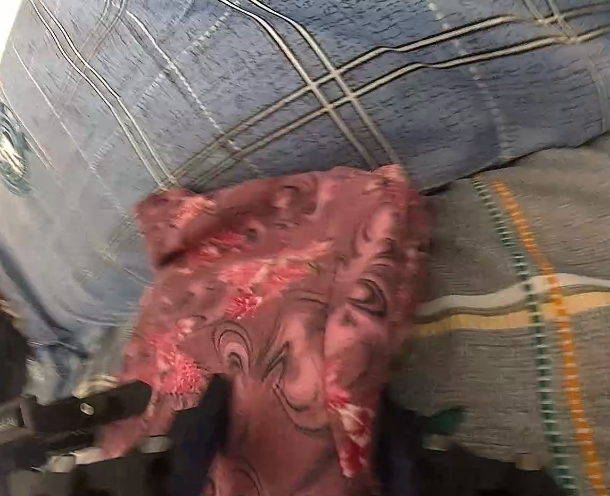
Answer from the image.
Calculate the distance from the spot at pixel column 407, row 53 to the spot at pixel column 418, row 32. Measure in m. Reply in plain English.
Taking depth into account, the spot at pixel column 407, row 53 and the spot at pixel column 418, row 32 are 0.015 meters apart.
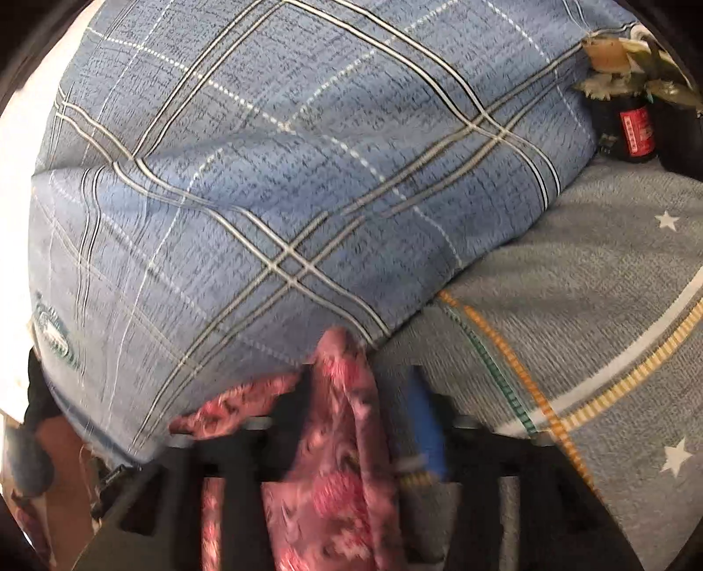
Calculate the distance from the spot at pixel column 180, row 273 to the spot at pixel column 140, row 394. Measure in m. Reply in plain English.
Taking depth into account, the spot at pixel column 180, row 273 and the spot at pixel column 140, row 394 are 0.212 meters apart.
